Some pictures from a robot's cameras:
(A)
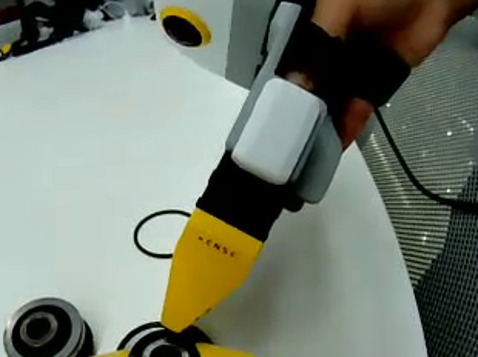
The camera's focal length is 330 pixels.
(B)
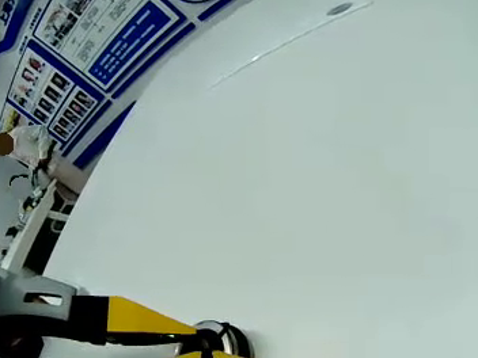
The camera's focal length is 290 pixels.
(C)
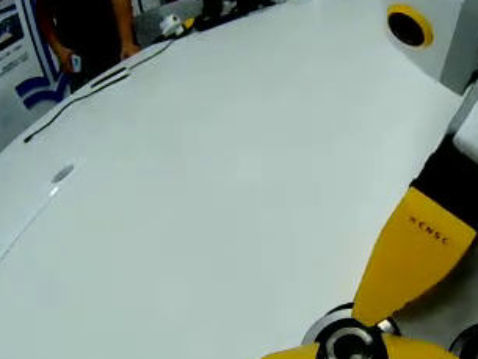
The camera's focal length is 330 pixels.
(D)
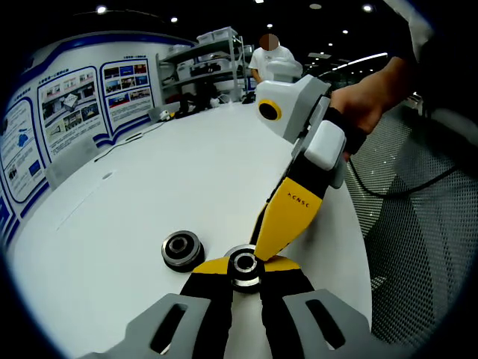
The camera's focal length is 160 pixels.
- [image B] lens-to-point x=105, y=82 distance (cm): 244.0
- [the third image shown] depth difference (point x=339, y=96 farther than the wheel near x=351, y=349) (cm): 21.9
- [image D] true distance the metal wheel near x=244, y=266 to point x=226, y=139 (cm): 37.7
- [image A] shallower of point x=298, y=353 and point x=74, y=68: point x=298, y=353
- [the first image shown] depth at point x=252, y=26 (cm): 13.2
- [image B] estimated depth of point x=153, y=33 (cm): 205.7
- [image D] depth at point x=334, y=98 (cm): 11.9
